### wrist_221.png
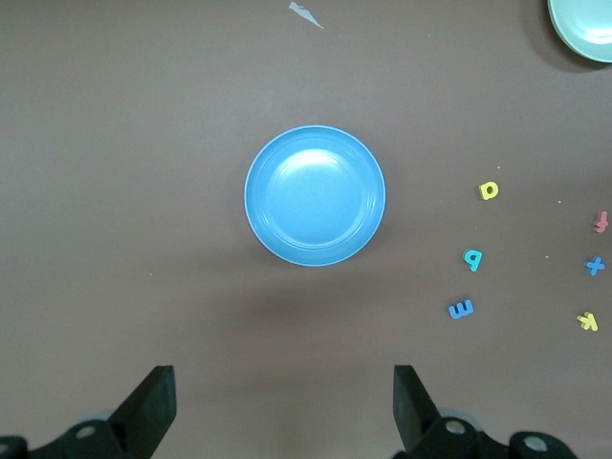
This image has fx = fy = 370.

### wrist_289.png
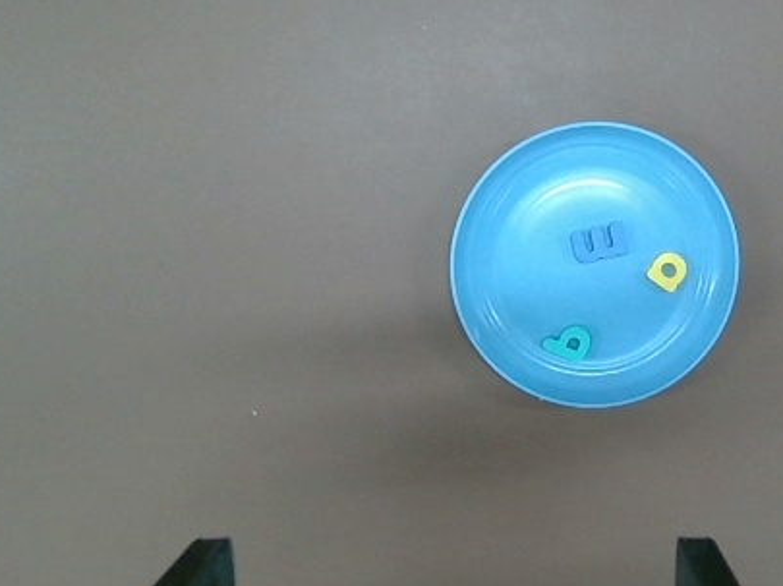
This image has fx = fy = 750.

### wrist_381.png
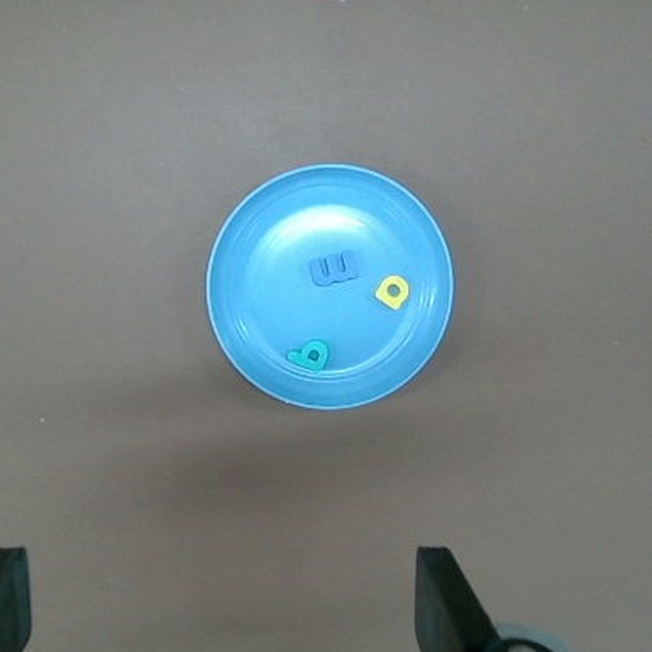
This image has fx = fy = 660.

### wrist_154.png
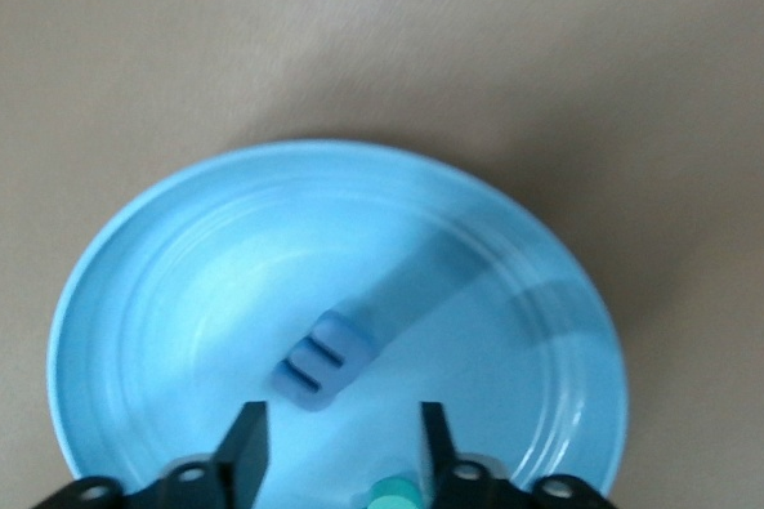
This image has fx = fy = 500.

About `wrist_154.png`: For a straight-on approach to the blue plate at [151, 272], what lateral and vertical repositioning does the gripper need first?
Left: 0.067 m; up: 0.050 m.

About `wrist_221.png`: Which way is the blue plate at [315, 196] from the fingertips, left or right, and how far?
Right: 0.018 m.

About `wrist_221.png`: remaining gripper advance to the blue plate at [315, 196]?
0.381 m.

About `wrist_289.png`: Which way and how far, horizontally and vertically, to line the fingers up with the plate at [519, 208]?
Right: 0.020 m; up: 0.075 m.

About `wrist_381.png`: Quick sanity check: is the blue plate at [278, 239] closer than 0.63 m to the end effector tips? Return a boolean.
True

